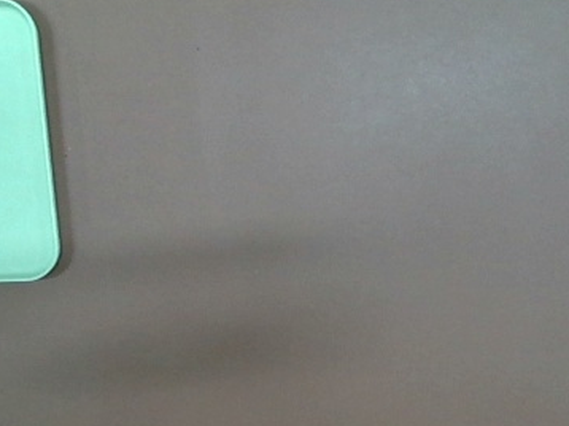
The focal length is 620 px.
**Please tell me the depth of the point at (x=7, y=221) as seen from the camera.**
61.0cm.

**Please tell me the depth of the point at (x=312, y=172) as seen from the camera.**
58.6cm.

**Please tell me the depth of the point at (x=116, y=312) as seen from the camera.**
61.3cm.

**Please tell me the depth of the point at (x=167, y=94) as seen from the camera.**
59.0cm.

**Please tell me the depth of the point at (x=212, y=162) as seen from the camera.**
59.2cm.

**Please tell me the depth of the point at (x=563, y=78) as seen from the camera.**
56.0cm.

